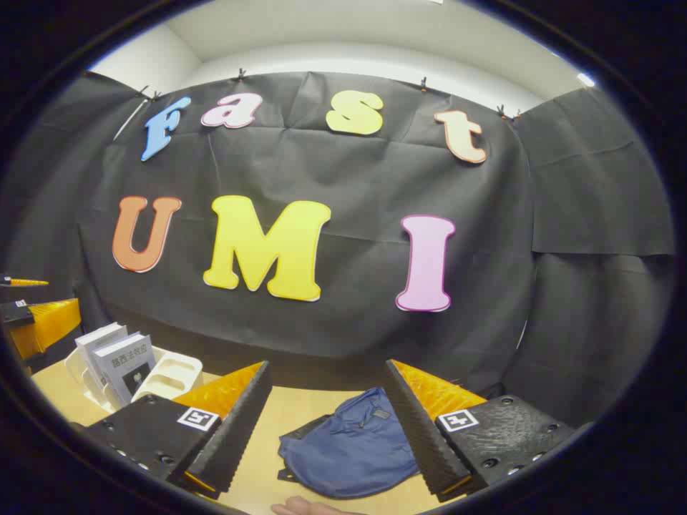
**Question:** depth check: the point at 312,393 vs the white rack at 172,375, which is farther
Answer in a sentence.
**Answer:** Ranking the point at 312,393 and the white rack at 172,375 by depth, the farther comes out as the point at 312,393.

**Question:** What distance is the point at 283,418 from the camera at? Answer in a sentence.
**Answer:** The estimated depth of the point at 283,418 from the camera is 44.2 cm.

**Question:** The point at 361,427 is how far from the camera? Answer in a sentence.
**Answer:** From the viewpoint of this photo, the point at 361,427 is 40.6 cm away.

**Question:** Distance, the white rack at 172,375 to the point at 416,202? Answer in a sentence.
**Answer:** The actual distance between the white rack at 172,375 and the point at 416,202 is close to 82.1 cm.

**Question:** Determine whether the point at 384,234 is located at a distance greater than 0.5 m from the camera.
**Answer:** yes

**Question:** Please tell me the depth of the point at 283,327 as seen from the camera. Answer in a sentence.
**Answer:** The z-distance from the camera to the point at 283,327 is 59.4 cm.

